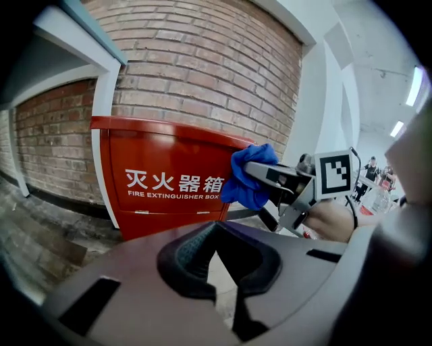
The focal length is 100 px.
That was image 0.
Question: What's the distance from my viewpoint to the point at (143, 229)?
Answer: Approx. 24.4 centimetres

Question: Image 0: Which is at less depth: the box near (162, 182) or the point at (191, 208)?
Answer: The box near (162, 182)

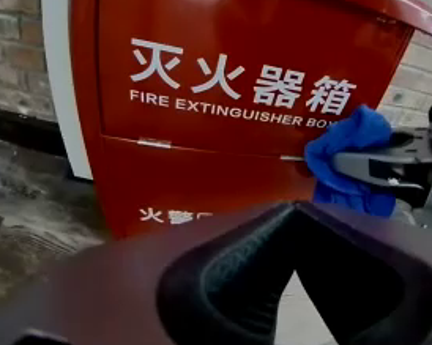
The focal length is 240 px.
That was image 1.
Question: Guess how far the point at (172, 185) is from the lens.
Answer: Approx. 33.8 centimetres

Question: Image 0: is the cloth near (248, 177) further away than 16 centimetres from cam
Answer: Yes

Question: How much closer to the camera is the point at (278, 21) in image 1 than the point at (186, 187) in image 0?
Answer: 6.8 centimetres

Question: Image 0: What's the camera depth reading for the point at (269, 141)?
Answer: Approx. 55.7 centimetres

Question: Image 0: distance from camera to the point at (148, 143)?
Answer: Approx. 17.0 centimetres

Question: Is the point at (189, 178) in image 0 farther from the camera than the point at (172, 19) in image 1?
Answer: Yes

